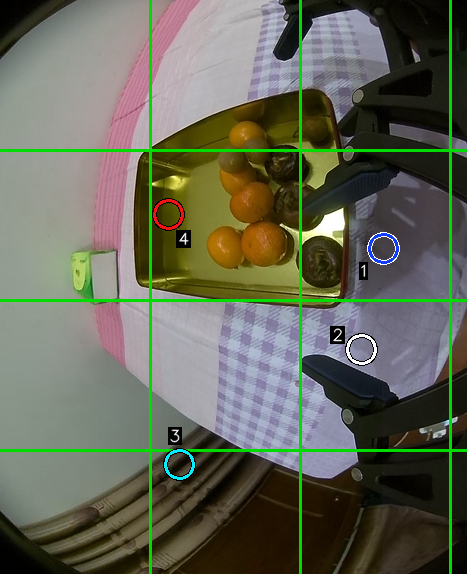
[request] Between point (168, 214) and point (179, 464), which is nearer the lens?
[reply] Between point (179, 464) and point (168, 214), the lens is nearest to point (168, 214).
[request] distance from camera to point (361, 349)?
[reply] From the lens, point (361, 349) is about 6.9 inches away.
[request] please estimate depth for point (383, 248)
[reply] Point (383, 248) lies at roughly 6.1 inches from the camera.
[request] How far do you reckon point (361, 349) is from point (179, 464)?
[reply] As the crow flies, point (361, 349) to point (179, 464) is 40.1 inches.
